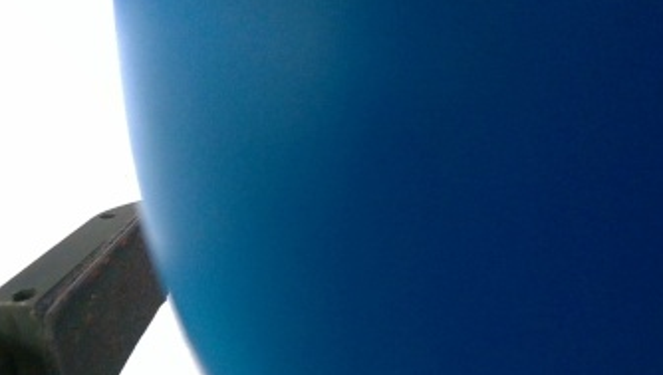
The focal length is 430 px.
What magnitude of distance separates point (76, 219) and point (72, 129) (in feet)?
0.182

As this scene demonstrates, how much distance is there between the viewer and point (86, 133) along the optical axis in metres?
0.217

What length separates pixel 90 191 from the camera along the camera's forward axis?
0.647 feet

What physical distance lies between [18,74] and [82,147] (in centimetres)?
7.7

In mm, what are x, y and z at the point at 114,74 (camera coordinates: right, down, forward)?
(-122, -64, 239)

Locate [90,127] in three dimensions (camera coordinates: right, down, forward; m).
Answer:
(-0.124, -0.031, 0.219)

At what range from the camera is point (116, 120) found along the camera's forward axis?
22.1 centimetres

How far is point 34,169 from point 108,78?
0.213 ft

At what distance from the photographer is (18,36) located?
261 millimetres

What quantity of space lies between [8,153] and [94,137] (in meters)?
0.042

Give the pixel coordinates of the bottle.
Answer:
(449, 191)

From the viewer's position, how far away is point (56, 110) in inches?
8.91

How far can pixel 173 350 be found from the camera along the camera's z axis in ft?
0.519

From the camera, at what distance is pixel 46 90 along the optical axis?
0.235 meters

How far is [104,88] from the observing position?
0.768ft
